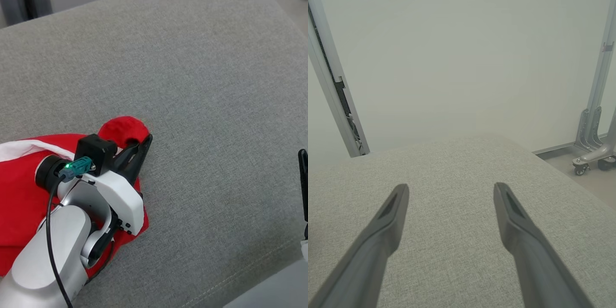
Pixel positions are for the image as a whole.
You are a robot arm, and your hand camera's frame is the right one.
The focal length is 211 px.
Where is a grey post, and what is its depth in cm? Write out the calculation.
Position in the image: (328, 86)
Edge pixels: (318, 80), (343, 71)
Size in the image = sqrt((343 - 318)^2 + (80 - 71)^2) = 27 px
Real size ≈ 7.6 cm
Distance = focal length * real size / size in the image = 211 * 7.6 / 27 = 59.4 cm
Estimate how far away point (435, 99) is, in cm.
73.0
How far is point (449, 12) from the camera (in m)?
0.614
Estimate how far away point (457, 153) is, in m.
0.415
